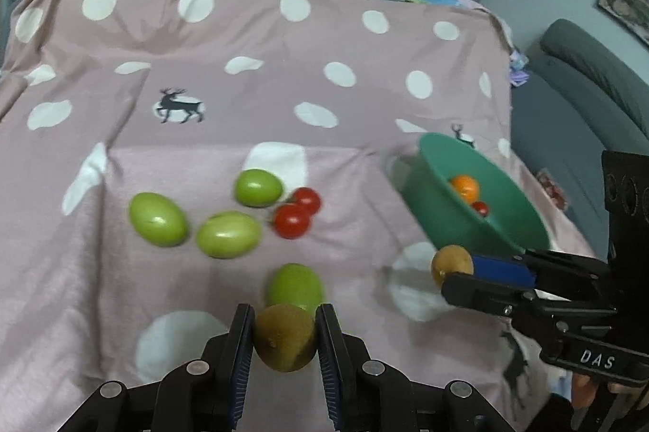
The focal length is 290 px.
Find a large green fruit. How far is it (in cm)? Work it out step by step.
Position in the image: (294, 284)
Endpoints: (270, 281), (324, 295)
Apparent size = √((324 - 270)² + (295 - 281)²) = 56 px
Physical size ≈ 3.7 cm
Depth = focal length × physical size / apparent size = 290 × 3.7 / 56 = 19.2 cm
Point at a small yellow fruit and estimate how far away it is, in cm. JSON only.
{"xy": [451, 258], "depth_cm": 14.3}
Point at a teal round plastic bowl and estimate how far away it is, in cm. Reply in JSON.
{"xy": [512, 228], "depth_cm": 31.9}
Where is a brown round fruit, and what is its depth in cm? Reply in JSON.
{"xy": [284, 328], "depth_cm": 10.4}
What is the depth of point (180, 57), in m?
0.447
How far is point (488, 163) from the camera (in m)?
0.335
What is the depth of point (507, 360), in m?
0.214
